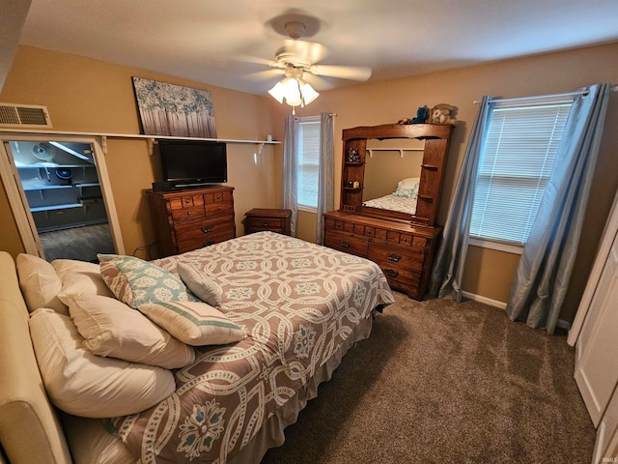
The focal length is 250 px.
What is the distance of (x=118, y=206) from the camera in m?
2.84

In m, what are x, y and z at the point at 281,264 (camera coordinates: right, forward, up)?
(-0.22, 2.05, -0.26)

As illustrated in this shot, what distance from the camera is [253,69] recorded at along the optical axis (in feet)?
8.53

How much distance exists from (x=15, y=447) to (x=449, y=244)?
308 centimetres

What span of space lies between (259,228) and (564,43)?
3.58m

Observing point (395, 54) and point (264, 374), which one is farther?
point (395, 54)

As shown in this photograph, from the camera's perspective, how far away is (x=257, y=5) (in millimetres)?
1491

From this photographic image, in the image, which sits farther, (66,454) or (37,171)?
(37,171)

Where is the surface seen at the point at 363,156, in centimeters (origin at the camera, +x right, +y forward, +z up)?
(67, 310, 93)

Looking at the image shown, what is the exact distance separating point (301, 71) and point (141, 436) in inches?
89.0

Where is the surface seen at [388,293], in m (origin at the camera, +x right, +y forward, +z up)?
(0.67, 2.12, -0.51)

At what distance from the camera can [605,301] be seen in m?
1.71

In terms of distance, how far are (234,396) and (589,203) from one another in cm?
296

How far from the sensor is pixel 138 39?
1.97 metres

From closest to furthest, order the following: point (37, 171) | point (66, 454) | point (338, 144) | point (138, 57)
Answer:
1. point (66, 454)
2. point (138, 57)
3. point (338, 144)
4. point (37, 171)

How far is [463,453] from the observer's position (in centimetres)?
135

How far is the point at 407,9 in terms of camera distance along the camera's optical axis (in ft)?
4.88

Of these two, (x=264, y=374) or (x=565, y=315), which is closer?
(x=264, y=374)

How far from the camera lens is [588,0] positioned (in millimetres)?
1343

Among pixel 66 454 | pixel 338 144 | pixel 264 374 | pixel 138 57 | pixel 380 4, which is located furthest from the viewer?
pixel 338 144

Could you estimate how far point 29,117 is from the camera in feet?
7.27

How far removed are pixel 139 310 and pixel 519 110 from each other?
3.20 meters

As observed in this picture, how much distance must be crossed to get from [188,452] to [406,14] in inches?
96.2
